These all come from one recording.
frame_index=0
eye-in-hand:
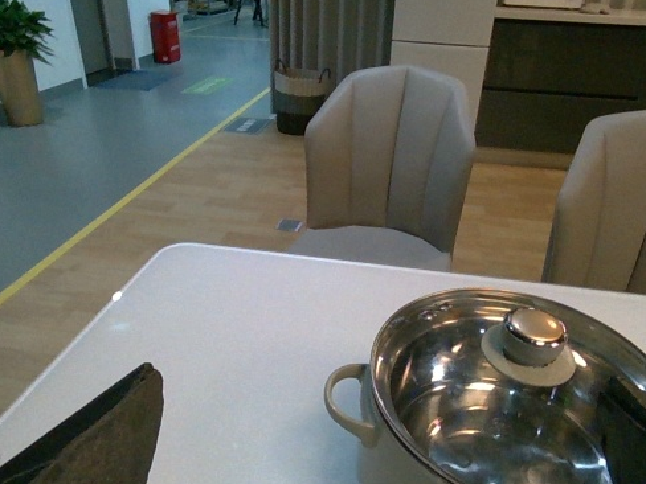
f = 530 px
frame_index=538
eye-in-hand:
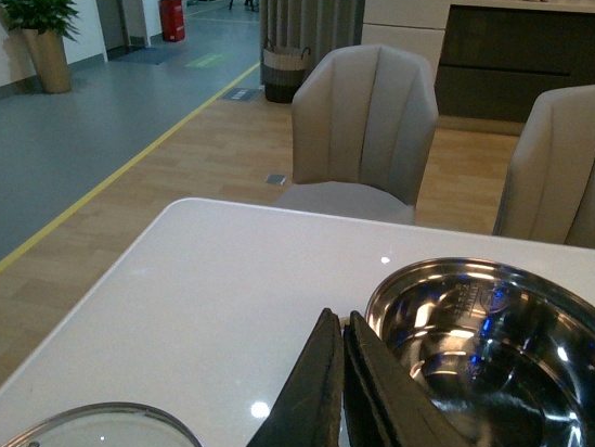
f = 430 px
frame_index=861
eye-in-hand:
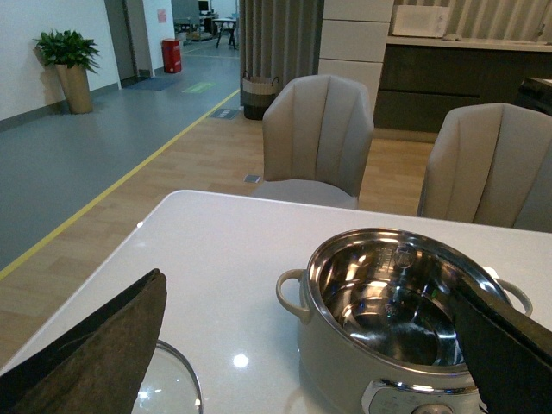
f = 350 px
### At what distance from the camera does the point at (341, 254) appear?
approx. 48.3 cm

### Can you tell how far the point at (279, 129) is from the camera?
approx. 153.2 cm

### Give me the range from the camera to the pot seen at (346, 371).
approx. 34.9 cm

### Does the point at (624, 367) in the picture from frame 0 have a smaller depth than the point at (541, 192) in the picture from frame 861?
yes

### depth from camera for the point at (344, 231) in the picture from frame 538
approx. 78.8 cm

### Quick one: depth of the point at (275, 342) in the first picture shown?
approx. 68.7 cm

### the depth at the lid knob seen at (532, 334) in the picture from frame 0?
approx. 37.2 cm

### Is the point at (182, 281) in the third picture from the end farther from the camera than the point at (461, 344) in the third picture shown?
yes

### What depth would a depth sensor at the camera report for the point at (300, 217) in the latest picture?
approx. 82.3 cm

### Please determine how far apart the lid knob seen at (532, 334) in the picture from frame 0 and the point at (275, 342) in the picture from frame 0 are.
approx. 38.5 cm

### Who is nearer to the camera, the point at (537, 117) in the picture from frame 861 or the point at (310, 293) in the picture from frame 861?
the point at (310, 293) in the picture from frame 861

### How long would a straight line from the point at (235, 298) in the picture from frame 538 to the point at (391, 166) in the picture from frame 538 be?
approx. 103.3 cm

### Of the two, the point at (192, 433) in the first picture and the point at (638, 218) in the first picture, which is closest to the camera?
the point at (192, 433) in the first picture

